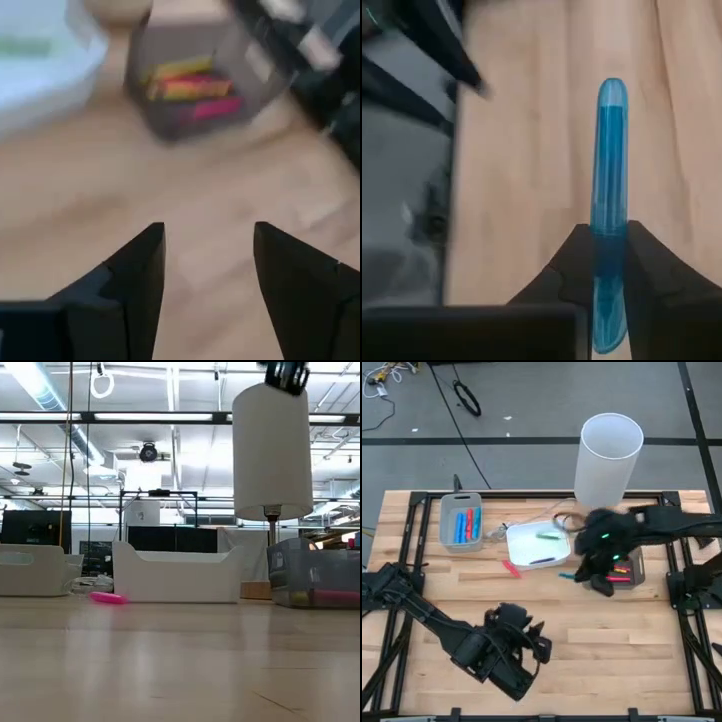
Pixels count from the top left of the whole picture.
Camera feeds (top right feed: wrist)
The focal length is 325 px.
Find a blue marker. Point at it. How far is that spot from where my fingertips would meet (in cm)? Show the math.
Where the fingertips would meet: pixel (602, 236), depth ≈ 10.9 cm
Blue marker: pixel (610, 190), depth ≈ 9.8 cm
Forward = object depth - fingertip depth = 9.8 - 10.9 = -1.1 cm
Right of the fingertips ≈ 0.1 cm
Down from the fingertips ≈ -1.6 cm
Straight-line distance = sqrt(forward^2 + right^2 + down^2) = sqrt((-1.1)^2 + 0.1^2 + (-1.6)^2) = 1.9 cm
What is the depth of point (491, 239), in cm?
45.1
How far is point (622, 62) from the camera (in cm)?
44.7
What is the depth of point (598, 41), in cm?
47.2
